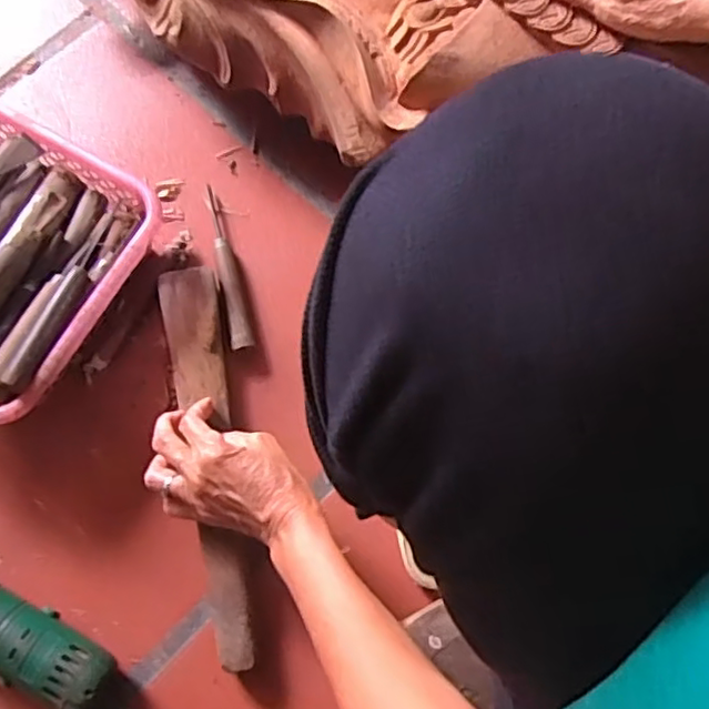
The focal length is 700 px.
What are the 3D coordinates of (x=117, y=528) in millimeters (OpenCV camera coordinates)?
(-202, 148, 592)

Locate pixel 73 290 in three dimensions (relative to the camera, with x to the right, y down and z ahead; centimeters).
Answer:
(-23.1, -5.3, 56.6)

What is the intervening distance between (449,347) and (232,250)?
52.8 centimetres

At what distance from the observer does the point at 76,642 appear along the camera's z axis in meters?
0.534

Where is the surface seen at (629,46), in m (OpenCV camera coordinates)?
(0.197, -0.221, 0.500)

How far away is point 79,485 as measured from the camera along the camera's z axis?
0.597 meters

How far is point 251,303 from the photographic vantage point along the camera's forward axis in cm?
63.9

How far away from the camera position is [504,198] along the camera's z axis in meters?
0.133

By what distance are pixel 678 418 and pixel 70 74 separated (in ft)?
2.343

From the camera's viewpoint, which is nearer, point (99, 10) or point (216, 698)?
point (216, 698)

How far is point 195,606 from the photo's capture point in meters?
0.584

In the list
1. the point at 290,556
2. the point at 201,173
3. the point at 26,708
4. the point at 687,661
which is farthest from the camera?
the point at 201,173

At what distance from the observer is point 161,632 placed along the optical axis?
1.887 feet

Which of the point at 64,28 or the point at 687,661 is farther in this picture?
the point at 64,28

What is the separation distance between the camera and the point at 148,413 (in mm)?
624

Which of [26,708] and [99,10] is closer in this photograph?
[26,708]

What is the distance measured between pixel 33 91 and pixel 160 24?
0.165 m

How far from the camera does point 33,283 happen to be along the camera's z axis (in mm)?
578

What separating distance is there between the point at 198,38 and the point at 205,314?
243 millimetres

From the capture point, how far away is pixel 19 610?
1.758 ft

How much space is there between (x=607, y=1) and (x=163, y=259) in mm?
417

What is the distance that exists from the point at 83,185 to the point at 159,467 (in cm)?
26.7

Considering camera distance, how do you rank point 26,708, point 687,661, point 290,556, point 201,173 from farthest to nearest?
1. point 201,173
2. point 26,708
3. point 290,556
4. point 687,661
